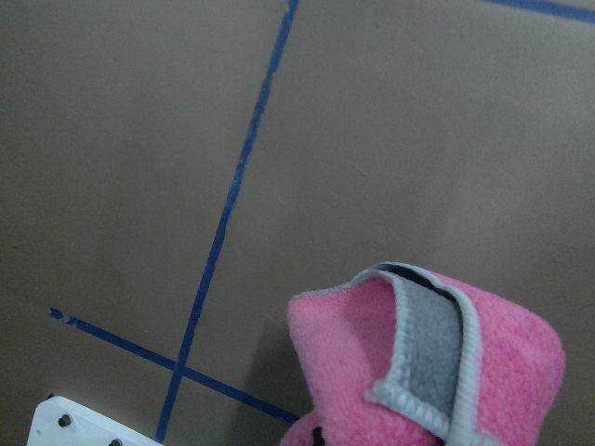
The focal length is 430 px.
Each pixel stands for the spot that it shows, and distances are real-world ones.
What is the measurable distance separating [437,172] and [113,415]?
0.39 meters

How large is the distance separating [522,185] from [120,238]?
0.37 meters

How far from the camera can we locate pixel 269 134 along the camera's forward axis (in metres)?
0.39

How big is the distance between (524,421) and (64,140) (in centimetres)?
45.9

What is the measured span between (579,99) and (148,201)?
0.38m

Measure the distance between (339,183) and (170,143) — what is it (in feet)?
0.55

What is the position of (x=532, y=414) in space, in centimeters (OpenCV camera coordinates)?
(7.3, 6.0, 13.3)

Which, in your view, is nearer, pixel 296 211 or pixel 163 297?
pixel 296 211

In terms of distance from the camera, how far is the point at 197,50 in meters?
0.40

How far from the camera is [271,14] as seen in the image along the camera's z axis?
1.259ft

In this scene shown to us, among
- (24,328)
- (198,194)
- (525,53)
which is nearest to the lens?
(525,53)

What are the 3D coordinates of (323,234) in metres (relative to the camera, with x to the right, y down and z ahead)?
(0.022, 0.011, 0.378)

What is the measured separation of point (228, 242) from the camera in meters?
0.40

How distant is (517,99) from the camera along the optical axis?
33.9cm

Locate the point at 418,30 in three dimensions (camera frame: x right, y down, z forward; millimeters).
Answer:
(99, -158, 355)

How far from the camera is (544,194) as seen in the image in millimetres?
337

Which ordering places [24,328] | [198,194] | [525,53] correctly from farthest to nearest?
1. [24,328]
2. [198,194]
3. [525,53]

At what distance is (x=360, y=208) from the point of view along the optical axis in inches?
14.58

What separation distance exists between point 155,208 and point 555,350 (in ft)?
1.16

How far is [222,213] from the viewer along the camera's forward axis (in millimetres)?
400

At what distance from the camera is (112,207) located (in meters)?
0.43

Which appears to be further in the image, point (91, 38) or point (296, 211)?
point (91, 38)

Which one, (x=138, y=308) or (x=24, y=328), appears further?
(x=24, y=328)
